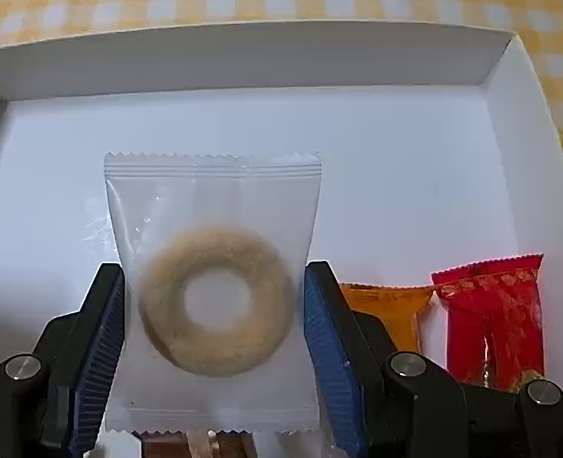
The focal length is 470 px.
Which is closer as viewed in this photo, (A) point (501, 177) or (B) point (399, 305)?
(B) point (399, 305)

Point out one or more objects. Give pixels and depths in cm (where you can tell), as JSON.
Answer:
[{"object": "red packet", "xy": [494, 319], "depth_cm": 19.4}, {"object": "pale ring", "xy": [214, 303]}, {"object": "orange packet", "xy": [382, 311]}]

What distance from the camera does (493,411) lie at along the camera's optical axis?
0.074 m

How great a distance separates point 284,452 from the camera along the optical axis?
0.199 m

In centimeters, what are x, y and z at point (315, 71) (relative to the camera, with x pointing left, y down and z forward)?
(-1.9, -8.2, 24.1)

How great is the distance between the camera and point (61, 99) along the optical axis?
0.245 meters

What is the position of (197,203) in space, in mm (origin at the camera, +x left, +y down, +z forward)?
(21, -6, 117)

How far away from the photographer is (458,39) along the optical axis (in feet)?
0.727

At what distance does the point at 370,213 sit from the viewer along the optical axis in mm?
233

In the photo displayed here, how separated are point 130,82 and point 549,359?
0.853 ft

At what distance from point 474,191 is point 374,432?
19.7 centimetres

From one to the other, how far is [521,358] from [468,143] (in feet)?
0.391

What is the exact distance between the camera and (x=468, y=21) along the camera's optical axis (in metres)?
0.272

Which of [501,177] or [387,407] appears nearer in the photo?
[387,407]

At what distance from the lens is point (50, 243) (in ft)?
0.729

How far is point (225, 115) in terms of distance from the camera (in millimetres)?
245

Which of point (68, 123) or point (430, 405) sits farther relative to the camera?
point (68, 123)

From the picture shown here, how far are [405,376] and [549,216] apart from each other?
6.64 inches
